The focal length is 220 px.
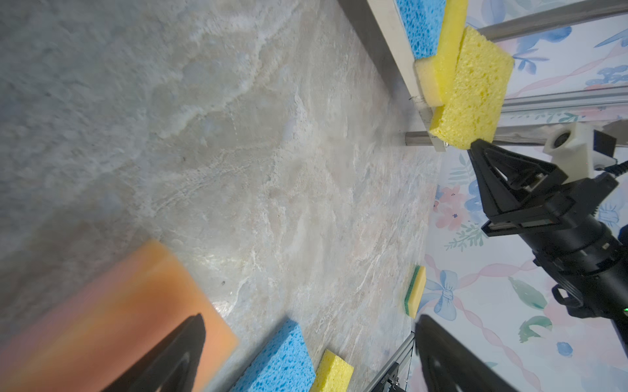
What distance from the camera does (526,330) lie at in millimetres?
590

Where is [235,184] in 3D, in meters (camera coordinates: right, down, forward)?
(-0.049, -0.010, 0.147)

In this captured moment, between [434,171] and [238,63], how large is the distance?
0.662 metres

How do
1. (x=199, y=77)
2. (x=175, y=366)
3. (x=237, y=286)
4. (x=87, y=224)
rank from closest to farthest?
(x=175, y=366) → (x=87, y=224) → (x=199, y=77) → (x=237, y=286)

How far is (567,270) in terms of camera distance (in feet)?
0.737

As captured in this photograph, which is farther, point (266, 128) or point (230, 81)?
point (266, 128)

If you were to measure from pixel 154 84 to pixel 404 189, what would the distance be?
42.9 cm

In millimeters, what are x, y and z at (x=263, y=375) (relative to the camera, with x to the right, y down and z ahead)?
(-35, 127, 170)

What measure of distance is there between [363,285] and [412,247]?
0.288 metres

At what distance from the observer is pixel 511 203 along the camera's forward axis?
0.233 metres

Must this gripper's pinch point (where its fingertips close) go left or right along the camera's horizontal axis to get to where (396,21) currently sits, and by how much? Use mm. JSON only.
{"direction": "right", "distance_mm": 65}

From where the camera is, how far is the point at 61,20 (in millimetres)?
83

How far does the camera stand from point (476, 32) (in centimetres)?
24.3

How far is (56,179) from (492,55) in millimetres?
384

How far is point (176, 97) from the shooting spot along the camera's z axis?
0.375ft

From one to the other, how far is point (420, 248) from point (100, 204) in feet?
2.265

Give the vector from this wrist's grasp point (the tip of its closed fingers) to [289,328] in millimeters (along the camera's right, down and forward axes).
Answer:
(-17, 56, 105)

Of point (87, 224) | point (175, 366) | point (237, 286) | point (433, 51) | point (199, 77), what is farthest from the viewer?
point (433, 51)

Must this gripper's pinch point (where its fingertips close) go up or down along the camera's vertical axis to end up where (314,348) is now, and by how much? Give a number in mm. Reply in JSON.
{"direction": "down", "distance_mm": 108}

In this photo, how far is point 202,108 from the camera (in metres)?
0.125

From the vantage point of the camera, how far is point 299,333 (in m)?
0.203

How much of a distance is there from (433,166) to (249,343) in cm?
63.2

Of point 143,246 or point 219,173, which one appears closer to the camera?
point 143,246

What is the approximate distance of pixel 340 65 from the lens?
22.1cm

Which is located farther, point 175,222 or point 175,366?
point 175,222

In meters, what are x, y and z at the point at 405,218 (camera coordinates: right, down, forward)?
(0.210, 0.035, 0.474)

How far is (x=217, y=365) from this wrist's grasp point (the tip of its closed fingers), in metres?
0.064
